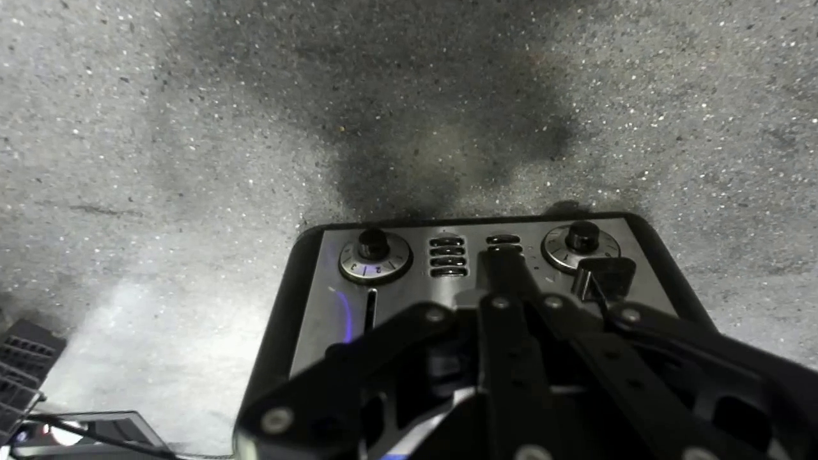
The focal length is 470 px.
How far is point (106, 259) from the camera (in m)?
0.396
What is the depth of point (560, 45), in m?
0.279
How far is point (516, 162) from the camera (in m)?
0.335
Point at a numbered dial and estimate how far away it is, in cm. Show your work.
Location: (569, 246)
Endpoints: (544, 256), (609, 234)
Span in pixels = √((609 - 544)² + (256 - 234)²) = 69 px
True span ≈ 5.0 cm
Depth = focal length · true span / span in pixels = 470 · 5.0 / 69 = 34.1 cm
